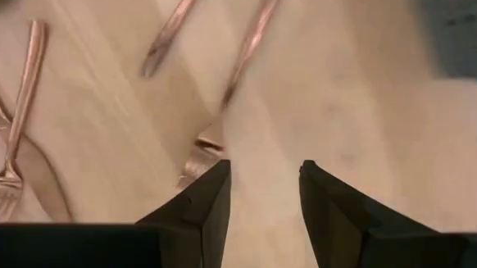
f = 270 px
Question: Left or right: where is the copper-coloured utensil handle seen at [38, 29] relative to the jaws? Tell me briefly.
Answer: Pretty sure it's left.

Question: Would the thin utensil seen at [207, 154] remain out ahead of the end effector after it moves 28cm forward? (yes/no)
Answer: No.

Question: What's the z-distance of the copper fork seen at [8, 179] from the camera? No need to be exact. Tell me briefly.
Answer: Approximately 22cm.

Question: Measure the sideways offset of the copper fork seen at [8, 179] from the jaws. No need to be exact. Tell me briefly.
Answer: 21cm to the left, approximately.

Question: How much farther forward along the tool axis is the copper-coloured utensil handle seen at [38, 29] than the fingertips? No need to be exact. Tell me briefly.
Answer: Still 12cm.

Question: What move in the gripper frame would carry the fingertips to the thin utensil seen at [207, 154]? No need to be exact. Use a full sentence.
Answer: The gripper should go 4cm to the left, 5cm down and 12cm forward.

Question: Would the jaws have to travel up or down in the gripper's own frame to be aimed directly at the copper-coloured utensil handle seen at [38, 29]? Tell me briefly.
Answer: Shift up.

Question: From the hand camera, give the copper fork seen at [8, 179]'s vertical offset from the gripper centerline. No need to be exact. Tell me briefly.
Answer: 6cm down in the wrist view.

